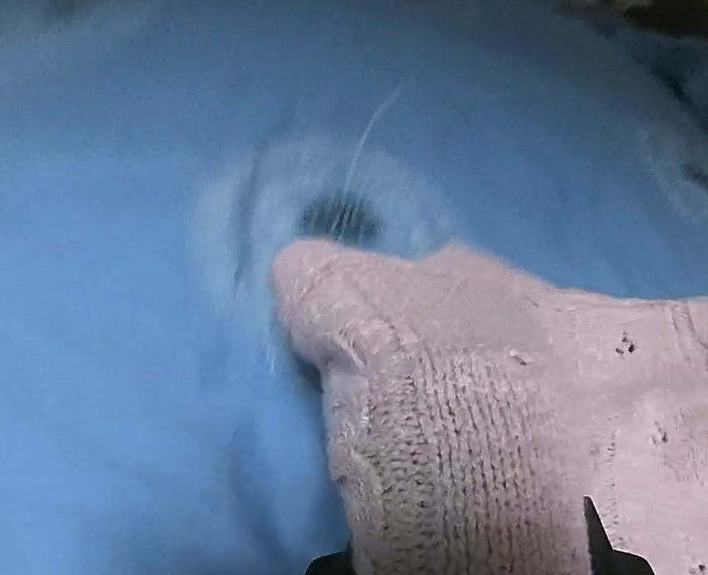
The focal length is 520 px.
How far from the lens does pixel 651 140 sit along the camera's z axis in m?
0.432

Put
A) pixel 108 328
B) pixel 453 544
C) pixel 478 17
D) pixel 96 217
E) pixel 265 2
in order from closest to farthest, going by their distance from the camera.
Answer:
pixel 453 544, pixel 108 328, pixel 96 217, pixel 265 2, pixel 478 17

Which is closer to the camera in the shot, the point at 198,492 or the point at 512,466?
the point at 512,466

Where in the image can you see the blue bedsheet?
[19,319]

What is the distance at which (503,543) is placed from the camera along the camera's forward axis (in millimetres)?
82

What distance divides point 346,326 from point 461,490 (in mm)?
57

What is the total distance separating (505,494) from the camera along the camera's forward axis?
0.089 metres

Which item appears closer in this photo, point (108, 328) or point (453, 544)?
point (453, 544)

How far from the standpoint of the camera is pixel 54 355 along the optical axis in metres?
0.161

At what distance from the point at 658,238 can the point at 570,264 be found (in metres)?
0.107

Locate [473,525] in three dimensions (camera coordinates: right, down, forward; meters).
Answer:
(0.021, 0.043, 0.085)

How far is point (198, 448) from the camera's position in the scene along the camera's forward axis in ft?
0.508

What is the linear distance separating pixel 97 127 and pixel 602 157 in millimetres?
348

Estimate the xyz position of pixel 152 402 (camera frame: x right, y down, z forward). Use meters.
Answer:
(-0.069, 0.034, 0.161)

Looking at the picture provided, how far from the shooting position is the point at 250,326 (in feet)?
0.618

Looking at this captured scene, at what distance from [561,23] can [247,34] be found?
50.0 centimetres

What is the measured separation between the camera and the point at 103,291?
0.598 ft

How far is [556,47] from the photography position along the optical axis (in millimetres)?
528
